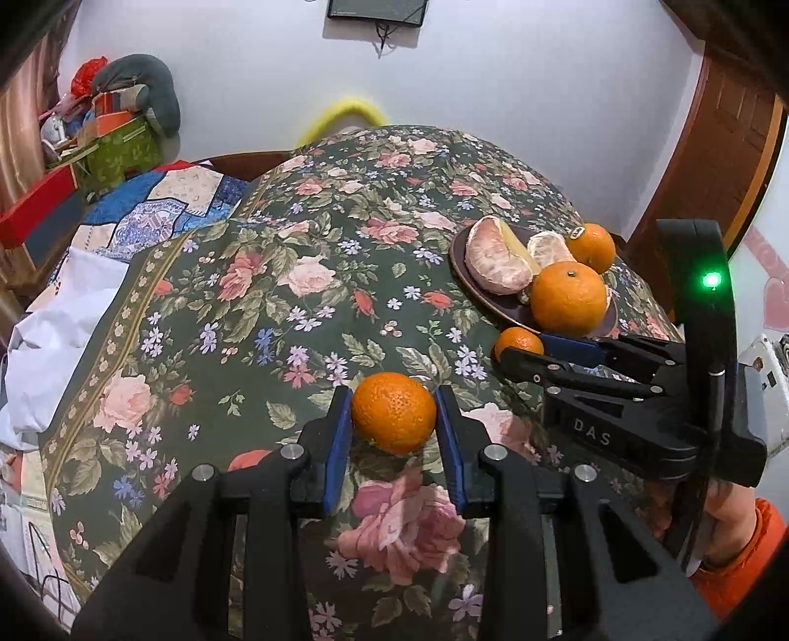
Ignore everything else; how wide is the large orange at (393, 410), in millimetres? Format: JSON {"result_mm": 32}
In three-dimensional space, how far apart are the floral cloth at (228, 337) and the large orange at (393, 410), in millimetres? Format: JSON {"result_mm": 152}
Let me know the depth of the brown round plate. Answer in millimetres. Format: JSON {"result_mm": 254}
